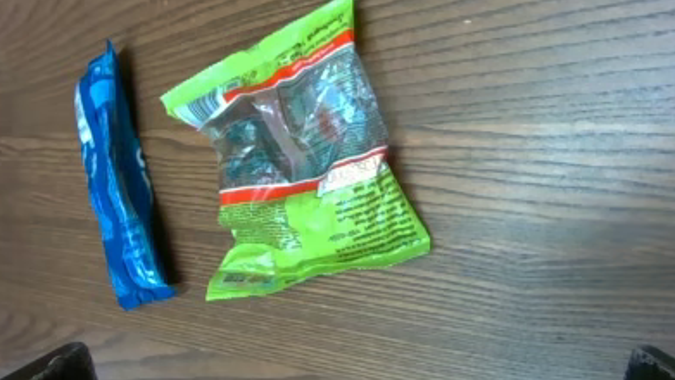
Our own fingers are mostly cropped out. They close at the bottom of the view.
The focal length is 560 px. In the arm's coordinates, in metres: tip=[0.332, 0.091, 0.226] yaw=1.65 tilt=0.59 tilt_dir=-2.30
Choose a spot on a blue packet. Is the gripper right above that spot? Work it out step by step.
Blue packet: pixel (121, 192)
Spot straight below the gripper: (535, 229)
Offset right in the image ≈ -0.281 m
Offset up in the image ≈ 0.012 m
Image right, in the arm's axes = (cos(yaw), sin(yaw)) = (cos(1.65), sin(1.65)) = (-0.079, 0.997)
Image up, in the arm's axes = (-sin(yaw), cos(yaw)) = (-0.997, -0.079)
Move = offset right · image right + offset up · image up = -0.281 · (-0.079, 0.997) + 0.012 · (-0.997, -0.079) = (0.010, -0.281) m
Goal = tip + move = (0.332, 0.091) + (0.010, -0.281) = (0.342, -0.190) m
Length of the move = √(0.010² + (-0.281)²) = 0.281 m
Lined up (within 0.02 m)? 0.281 ≥ 0.02, so no
